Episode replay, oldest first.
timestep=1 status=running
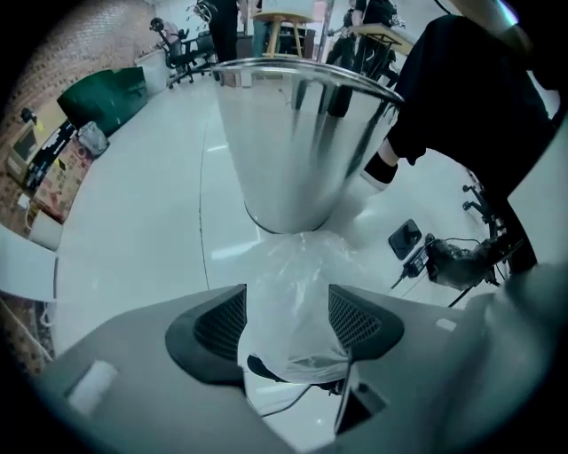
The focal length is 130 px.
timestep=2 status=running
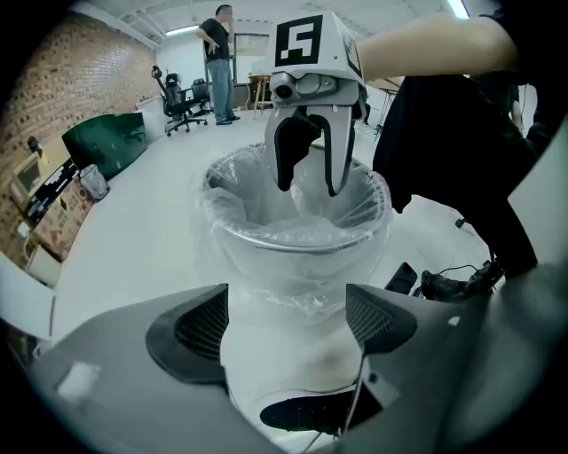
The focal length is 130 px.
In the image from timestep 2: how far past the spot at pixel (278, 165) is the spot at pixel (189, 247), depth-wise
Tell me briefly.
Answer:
Looks like 241 mm.
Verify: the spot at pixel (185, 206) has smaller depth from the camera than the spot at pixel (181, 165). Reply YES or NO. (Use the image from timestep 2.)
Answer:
YES
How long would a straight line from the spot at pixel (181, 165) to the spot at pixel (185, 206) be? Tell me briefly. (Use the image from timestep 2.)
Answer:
I'd say 531 mm.
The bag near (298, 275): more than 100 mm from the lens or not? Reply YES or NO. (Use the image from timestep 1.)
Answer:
YES
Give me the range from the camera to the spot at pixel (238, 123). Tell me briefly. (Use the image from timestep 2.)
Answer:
Looks like 1665 mm.
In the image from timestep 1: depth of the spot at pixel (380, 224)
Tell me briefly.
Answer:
It's about 373 mm away.
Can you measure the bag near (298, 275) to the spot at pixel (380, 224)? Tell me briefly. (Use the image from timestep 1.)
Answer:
Just about 303 mm.
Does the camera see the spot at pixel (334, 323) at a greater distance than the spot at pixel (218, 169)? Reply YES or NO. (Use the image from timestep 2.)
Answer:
YES
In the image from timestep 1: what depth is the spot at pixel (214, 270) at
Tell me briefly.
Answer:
I'd estimate 280 mm.
